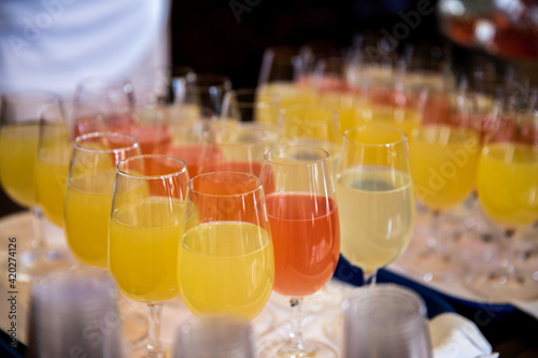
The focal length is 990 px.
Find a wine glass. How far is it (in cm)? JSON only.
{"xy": [301, 235], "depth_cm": 87.4}
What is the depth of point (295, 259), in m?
0.876
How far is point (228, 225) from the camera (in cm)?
81.7
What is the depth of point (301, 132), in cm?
107.7
